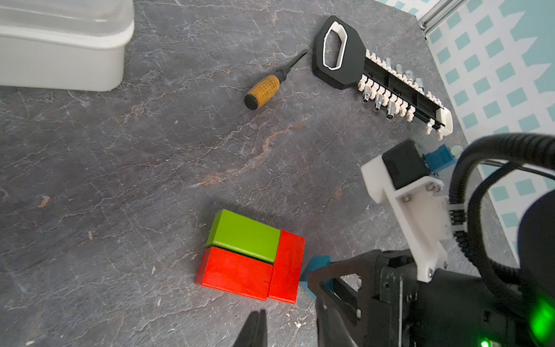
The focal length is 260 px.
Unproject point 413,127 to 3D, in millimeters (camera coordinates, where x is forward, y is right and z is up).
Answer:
(478, 254, 79)

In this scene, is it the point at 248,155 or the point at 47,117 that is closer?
the point at 47,117

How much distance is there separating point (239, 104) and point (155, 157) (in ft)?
0.372

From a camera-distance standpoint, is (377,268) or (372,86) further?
(372,86)

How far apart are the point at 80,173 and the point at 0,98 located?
0.076 metres

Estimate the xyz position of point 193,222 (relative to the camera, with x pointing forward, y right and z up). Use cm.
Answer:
(24.7, -7.8, -4.3)

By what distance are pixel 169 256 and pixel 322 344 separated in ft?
0.601

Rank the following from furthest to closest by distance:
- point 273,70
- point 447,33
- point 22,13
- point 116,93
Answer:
point 447,33 → point 273,70 → point 116,93 → point 22,13

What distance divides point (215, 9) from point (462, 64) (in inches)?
24.76

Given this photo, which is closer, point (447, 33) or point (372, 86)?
point (372, 86)

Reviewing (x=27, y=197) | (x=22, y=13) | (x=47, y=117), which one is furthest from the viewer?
(x=47, y=117)

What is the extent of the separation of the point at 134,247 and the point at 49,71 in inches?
5.56

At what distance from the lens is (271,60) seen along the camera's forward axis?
14.26 inches

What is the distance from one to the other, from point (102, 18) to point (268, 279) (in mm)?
220

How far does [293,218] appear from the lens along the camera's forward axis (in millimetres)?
298

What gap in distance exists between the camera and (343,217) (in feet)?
1.095

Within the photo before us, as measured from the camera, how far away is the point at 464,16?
635 millimetres

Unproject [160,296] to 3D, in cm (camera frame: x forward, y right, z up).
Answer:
(21.6, -9.5, -9.5)

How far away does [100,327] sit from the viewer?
194 millimetres

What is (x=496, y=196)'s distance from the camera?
0.598 meters

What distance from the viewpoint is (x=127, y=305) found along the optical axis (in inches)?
8.06

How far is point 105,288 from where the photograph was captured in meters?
0.202

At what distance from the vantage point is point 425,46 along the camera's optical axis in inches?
24.49
